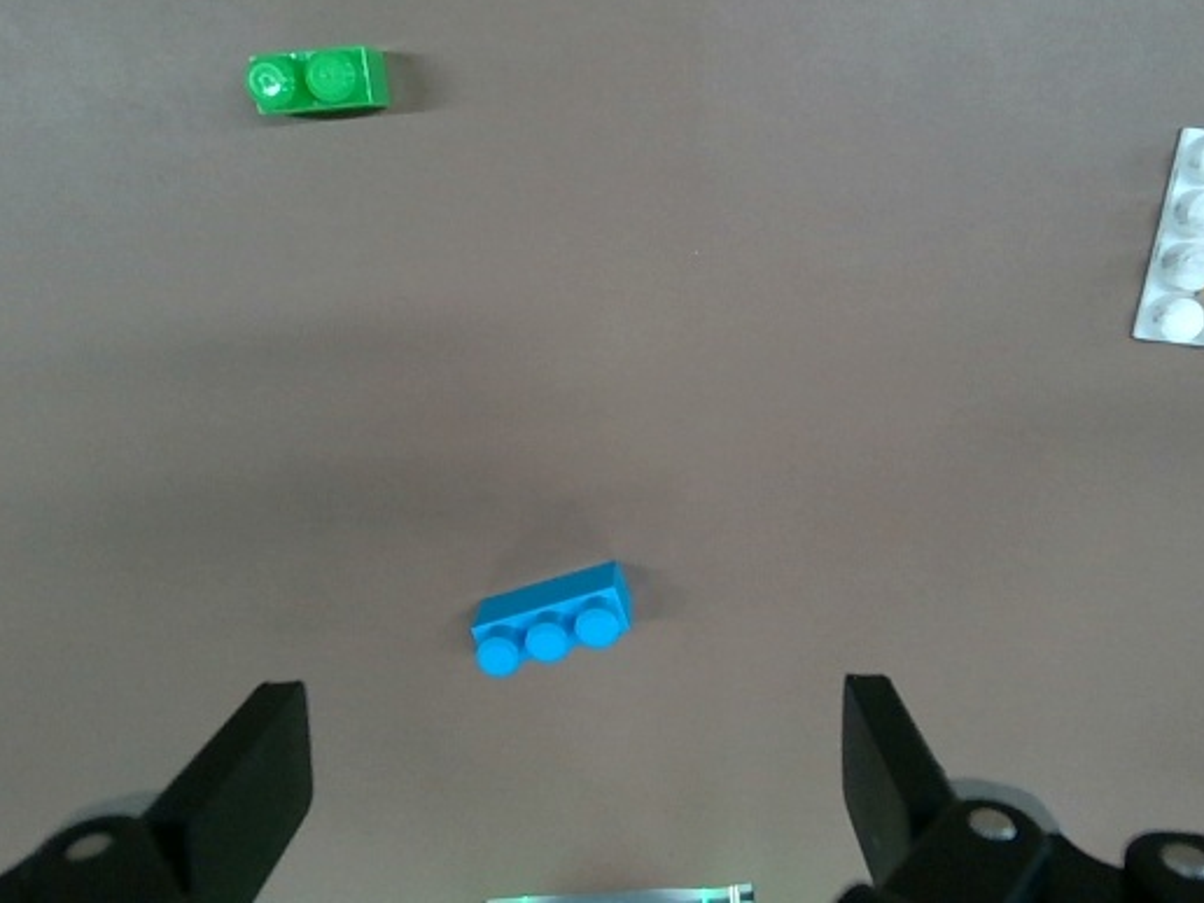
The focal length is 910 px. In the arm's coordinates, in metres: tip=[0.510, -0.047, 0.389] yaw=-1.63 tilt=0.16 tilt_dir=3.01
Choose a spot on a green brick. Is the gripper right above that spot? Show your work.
Green brick: pixel (327, 80)
Where the gripper would land: (627, 297)
Offset right in the picture ≈ -0.155 m
Offset up in the picture ≈ 0.128 m
Picture right, in the arm's axes = (cos(yaw), sin(yaw)) = (cos(-1.63), sin(-1.63)) = (-0.059, -0.998)
Picture up, in the arm's axes = (-sin(yaw), cos(yaw)) = (0.998, -0.059)
Move = offset right * picture right + offset up * picture up = -0.155 * (-0.059, -0.998) + 0.128 * (0.998, -0.059) = (0.137, 0.147) m
Target = tip + move = (0.510, -0.047) + (0.137, 0.147) = (0.647, 0.100) m
Distance to move = sqrt(0.137^2 + 0.147^2) = 0.201 m
Lined up (within 0.02 m)? 0.201 >= 0.02, so no
